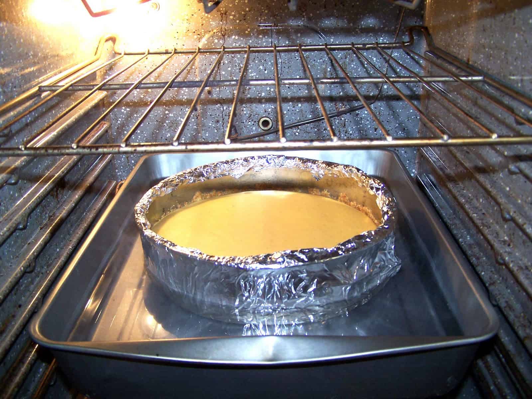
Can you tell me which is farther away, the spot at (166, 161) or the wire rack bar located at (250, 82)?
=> spot at (166, 161)
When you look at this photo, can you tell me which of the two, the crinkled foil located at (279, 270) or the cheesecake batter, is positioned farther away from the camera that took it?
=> cheesecake batter
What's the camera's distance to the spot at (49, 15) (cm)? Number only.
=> 67.8
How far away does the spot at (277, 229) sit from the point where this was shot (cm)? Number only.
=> 69.7
